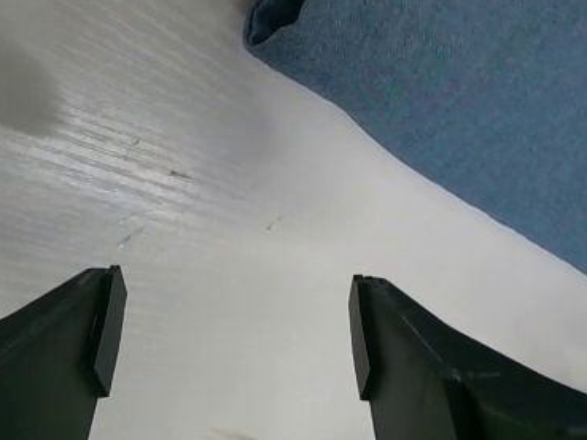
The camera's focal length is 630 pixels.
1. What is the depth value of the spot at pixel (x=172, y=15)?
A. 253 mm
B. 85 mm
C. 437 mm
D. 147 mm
D. 147 mm
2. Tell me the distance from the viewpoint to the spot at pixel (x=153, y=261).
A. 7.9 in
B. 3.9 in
A. 7.9 in
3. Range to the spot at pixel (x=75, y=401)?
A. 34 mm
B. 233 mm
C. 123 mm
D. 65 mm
C. 123 mm
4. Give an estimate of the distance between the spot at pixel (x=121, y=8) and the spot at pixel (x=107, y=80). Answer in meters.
0.018 m
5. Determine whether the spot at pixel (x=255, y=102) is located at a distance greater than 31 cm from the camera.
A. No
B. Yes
A. No
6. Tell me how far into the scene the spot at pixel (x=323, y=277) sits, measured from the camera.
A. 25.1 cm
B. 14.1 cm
A. 25.1 cm
